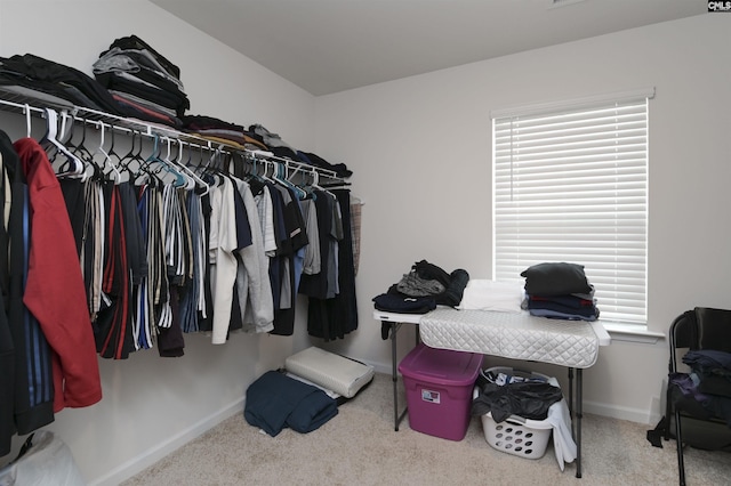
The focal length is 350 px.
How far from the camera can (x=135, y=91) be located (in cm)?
159

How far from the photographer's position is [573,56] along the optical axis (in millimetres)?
2287

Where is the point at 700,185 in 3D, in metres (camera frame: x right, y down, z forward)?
(1.95, -0.34, 2.04)

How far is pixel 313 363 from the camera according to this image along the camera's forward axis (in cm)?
266

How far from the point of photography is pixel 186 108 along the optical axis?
1852mm

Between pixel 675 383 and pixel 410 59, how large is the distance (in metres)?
2.52

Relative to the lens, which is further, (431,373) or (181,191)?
(431,373)

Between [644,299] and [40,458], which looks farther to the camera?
[644,299]

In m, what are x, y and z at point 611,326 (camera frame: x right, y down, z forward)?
(1.58, 0.54, 2.24)

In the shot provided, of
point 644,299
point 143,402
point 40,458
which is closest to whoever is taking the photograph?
point 40,458

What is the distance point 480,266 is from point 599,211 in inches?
32.8

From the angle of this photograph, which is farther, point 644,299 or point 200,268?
point 644,299

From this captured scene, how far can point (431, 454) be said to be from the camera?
1928mm

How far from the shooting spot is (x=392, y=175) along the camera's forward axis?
290 centimetres

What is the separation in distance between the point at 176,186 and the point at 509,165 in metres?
2.14

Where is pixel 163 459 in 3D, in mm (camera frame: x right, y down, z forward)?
(-1102, 1183, 1909)

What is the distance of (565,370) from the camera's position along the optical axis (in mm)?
2381

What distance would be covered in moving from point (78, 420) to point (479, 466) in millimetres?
1943

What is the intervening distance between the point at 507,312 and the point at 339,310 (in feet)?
4.27

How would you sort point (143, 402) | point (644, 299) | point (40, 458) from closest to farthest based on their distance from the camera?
point (40, 458) → point (143, 402) → point (644, 299)

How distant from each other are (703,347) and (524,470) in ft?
3.93

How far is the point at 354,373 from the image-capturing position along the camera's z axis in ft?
8.49

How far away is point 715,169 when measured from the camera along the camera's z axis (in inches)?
78.8
